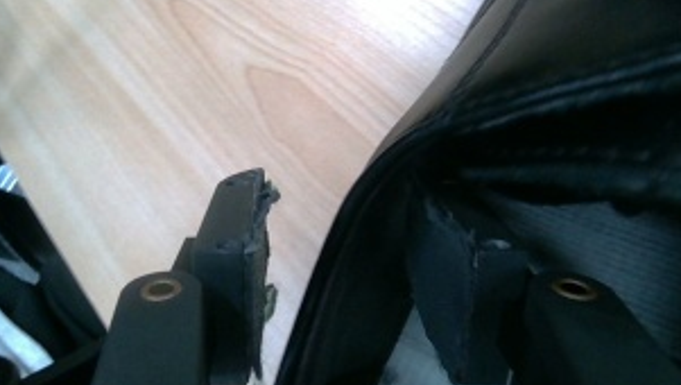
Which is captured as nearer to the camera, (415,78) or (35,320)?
(415,78)

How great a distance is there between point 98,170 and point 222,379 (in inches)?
6.97

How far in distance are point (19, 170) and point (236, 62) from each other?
14.1 centimetres

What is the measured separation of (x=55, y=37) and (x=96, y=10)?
3.1 cm

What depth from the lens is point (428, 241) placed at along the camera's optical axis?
91mm

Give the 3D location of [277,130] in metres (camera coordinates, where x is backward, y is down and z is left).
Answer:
(-0.189, -0.024, 0.025)

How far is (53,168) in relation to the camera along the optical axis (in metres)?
0.235

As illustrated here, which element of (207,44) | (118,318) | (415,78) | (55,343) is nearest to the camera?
(118,318)

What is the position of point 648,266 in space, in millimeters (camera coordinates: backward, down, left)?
(-135, 19, -80)

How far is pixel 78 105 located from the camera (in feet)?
0.765

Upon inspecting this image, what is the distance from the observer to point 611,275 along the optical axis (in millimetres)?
132

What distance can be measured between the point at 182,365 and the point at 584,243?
115 millimetres

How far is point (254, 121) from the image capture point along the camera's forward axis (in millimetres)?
194

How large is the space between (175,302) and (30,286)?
0.264 m

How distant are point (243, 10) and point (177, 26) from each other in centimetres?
3.5

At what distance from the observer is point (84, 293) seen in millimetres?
219

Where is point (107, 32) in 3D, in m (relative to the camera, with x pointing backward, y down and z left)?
(-0.231, -0.079, 0.115)

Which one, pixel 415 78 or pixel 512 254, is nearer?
pixel 512 254

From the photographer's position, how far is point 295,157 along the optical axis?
0.608 feet

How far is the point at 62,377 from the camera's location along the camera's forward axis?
0.062 metres

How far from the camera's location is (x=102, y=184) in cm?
22.1

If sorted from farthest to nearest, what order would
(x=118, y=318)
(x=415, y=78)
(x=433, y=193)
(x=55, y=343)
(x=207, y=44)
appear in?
1. (x=55, y=343)
2. (x=207, y=44)
3. (x=415, y=78)
4. (x=433, y=193)
5. (x=118, y=318)

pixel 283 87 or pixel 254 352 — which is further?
pixel 283 87
